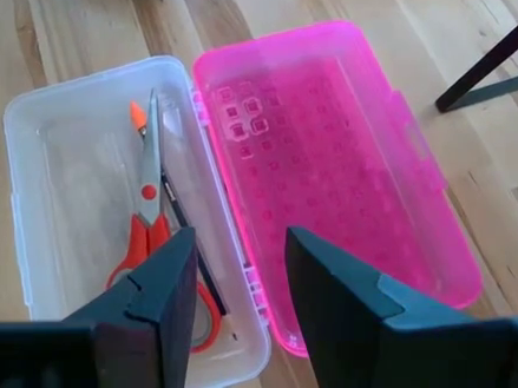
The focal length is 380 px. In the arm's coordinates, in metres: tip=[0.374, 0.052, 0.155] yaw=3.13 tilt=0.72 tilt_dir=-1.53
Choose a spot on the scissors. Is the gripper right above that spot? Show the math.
Scissors: at (149, 223)
Where the gripper would land: (236, 284)
Gap right in the picture ≈ -0.058 m
Gap up in the picture ≈ 0.040 m
Picture right, in the arm's axes = (cos(yaw), sin(yaw)) = (cos(3.13), sin(3.13)) = (-1.000, 0.012)
Picture up, in the arm's axes = (-sin(yaw), cos(yaw)) = (-0.012, -1.000)
Move = gap right × picture right + gap up × picture up = -0.058 × (-1.000, 0.012) + 0.040 × (-0.012, -1.000) = (0.058, -0.041) m
Goal = tip + move = (0.374, 0.052) + (0.058, -0.041) = (0.432, 0.011) m
Distance to move = √(0.058² + (-0.041)²) = 0.071 m
Lined up (within 0.02 m)? 0.071 ≥ 0.02, so no
